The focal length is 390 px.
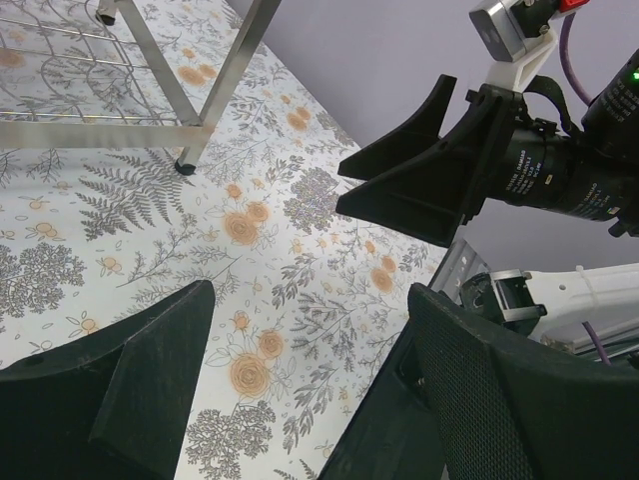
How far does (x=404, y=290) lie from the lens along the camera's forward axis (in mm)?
579

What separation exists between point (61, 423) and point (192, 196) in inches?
15.88

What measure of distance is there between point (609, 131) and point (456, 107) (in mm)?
453

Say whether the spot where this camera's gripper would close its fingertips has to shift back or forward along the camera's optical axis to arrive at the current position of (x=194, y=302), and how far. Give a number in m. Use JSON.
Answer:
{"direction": "back", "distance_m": 0.021}

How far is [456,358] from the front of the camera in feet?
0.321

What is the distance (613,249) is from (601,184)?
48.7 cm

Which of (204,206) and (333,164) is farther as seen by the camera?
(333,164)

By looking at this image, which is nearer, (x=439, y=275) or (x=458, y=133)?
(x=458, y=133)

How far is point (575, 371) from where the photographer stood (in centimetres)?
6.5

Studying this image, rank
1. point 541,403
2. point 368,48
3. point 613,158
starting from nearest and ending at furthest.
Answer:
point 541,403 → point 613,158 → point 368,48

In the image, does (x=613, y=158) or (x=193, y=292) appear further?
(x=613, y=158)

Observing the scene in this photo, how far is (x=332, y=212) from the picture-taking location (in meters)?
0.582

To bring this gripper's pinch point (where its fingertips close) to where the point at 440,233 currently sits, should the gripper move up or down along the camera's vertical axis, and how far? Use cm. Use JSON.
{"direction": "up", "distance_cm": 2.5}

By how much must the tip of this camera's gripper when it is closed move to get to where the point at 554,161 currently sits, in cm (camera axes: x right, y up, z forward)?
(16.8, 7.4, 11.6)

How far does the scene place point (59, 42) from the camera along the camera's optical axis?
0.457 metres

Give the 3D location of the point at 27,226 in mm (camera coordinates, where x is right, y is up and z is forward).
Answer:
(-239, 14, 326)

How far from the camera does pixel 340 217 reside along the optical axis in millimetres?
588

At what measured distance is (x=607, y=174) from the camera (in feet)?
0.868

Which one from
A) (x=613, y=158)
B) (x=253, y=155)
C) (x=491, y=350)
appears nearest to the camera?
(x=491, y=350)

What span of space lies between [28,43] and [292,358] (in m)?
0.451

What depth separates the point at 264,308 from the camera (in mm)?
418

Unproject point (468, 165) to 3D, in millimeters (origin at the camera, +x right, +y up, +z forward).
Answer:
(97, 48, 242)

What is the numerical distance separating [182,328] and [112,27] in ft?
1.865

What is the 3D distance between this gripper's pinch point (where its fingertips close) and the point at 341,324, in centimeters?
33.2

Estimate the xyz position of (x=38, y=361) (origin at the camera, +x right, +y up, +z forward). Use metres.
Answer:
(-0.053, -0.023, 0.075)

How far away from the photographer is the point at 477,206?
0.909ft

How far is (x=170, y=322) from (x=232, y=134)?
1.569ft
